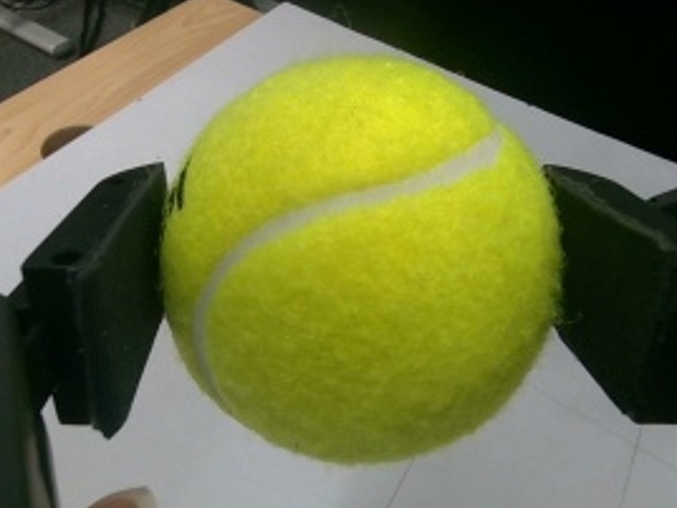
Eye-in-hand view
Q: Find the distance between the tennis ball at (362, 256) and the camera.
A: about 76 millimetres
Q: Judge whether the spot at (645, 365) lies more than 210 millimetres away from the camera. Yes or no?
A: no
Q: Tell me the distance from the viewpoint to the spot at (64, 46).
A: about 1592 millimetres
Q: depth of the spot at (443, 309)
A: about 79 millimetres
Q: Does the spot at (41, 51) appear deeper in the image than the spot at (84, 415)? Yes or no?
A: yes
